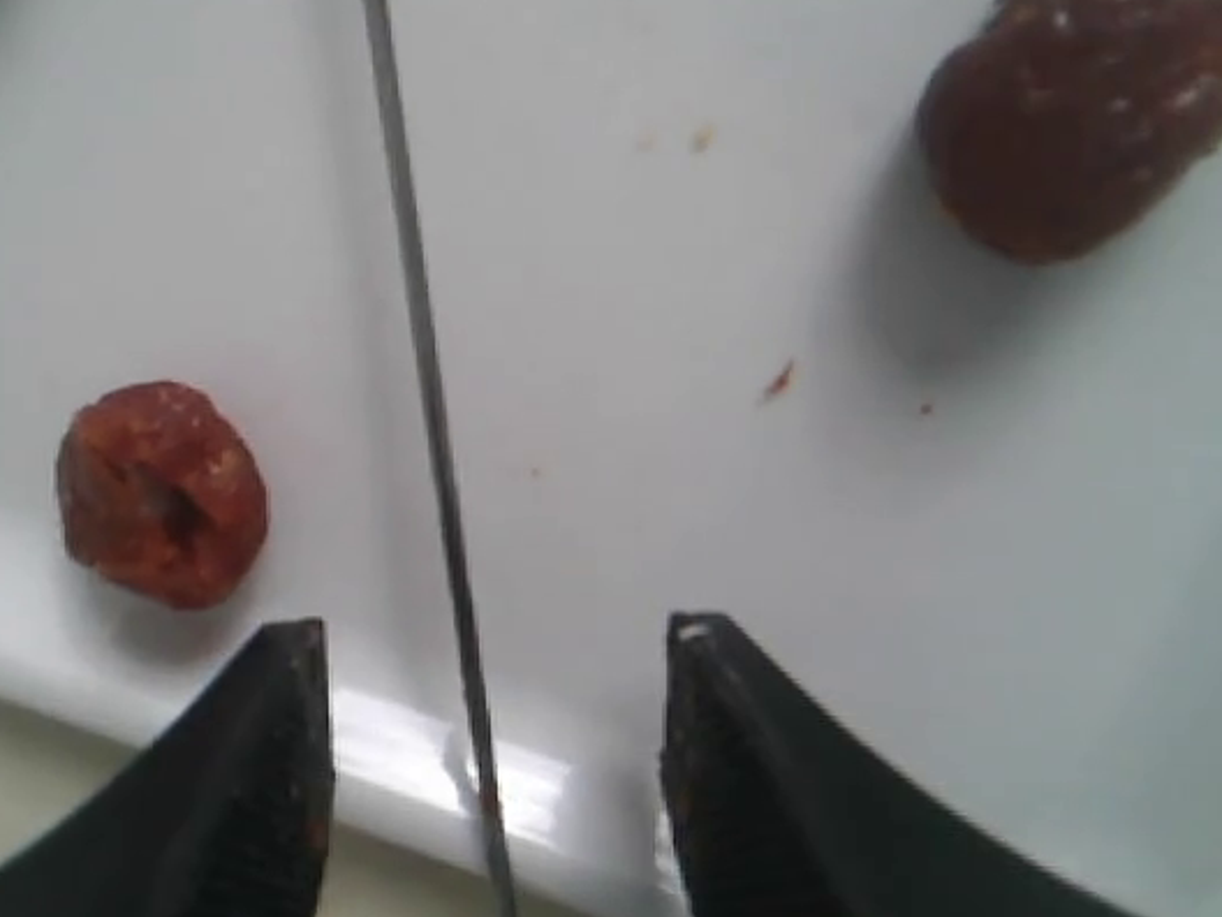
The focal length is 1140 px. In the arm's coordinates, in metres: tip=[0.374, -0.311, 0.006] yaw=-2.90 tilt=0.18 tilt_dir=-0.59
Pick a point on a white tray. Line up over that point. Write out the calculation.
White tray: pixel (65, 160)
Going straight down, the gripper lands at: (513, 629)
Offset right in the picture: about -0.054 m
Offset up in the picture: about 0.054 m
Picture right, in the arm's axes = (cos(yaw), sin(yaw)) = (cos(-2.90), sin(-2.90)) = (-0.971, -0.239)
Picture up, in the arm's axes = (-sin(yaw), cos(yaw)) = (0.239, -0.971)
Move = offset right * picture right + offset up * picture up = -0.054 * (-0.971, -0.239) + 0.054 * (0.239, -0.971) = (0.065, -0.040) m
Goal = tip + move = (0.374, -0.311) + (0.065, -0.040) = (0.439, -0.351) m
Length of the move = sqrt(0.065^2 + (-0.040)^2) = 0.076 m
Lined up before the move (within 0.02 m)? 0.076 >= 0.02, so no
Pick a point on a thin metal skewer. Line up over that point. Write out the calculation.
Thin metal skewer: pixel (389, 119)
Going straight down, the gripper lands at: (513, 629)
Offset right in the picture: about -0.015 m
Offset up in the picture: about 0.059 m
Picture right, in the arm's axes = (cos(yaw), sin(yaw)) = (cos(-2.90), sin(-2.90)) = (-0.971, -0.239)
Picture up, in the arm's axes = (-sin(yaw), cos(yaw)) = (0.239, -0.971)
Move = offset right * picture right + offset up * picture up = -0.015 * (-0.971, -0.239) + 0.059 * (0.239, -0.971) = (0.029, -0.054) m
Goal = tip + move = (0.374, -0.311) + (0.029, -0.054) = (0.403, -0.365) m
Length of the move = sqrt(0.029^2 + (-0.054)^2) = 0.061 m
Lined up before the move (within 0.02 m)? 0.061 >= 0.02, so no
